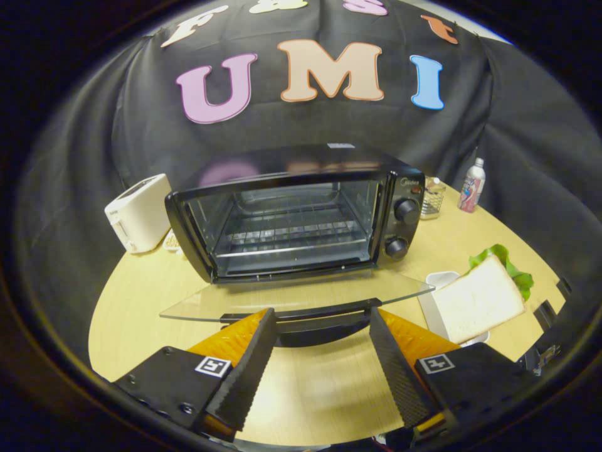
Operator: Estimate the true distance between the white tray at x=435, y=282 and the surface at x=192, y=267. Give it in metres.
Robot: ~0.44 m
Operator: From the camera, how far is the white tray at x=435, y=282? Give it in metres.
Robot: 0.25 m or so.
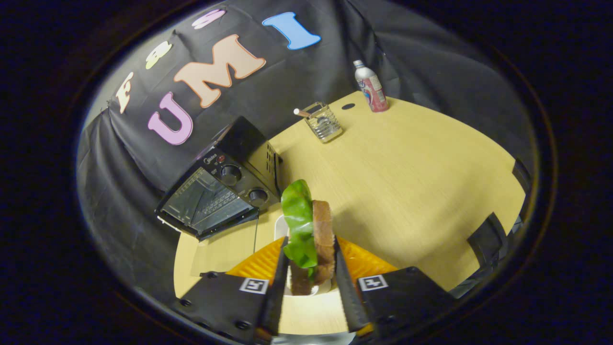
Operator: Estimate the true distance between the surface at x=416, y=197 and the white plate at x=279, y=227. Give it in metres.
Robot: ~0.21 m
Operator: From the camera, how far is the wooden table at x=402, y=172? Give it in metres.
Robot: 0.23 m or so.
